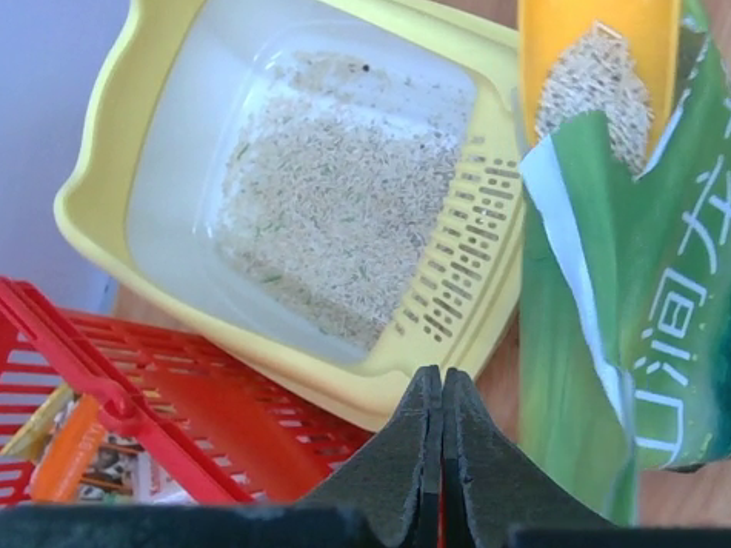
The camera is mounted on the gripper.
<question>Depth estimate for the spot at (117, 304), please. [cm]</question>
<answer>Roughly 71.0 cm.</answer>
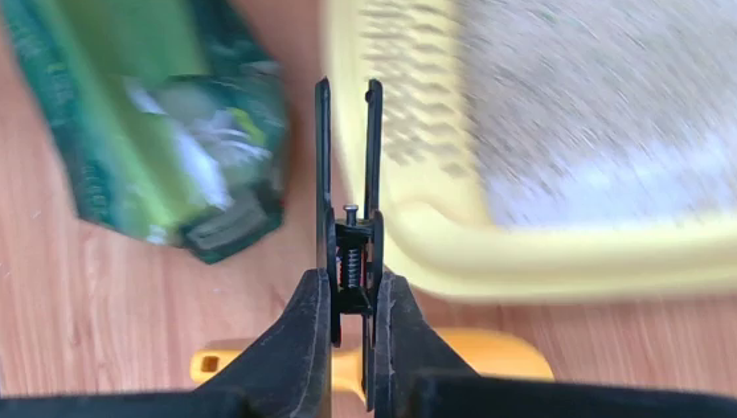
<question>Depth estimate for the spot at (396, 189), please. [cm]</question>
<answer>Roughly 31.2 cm.</answer>
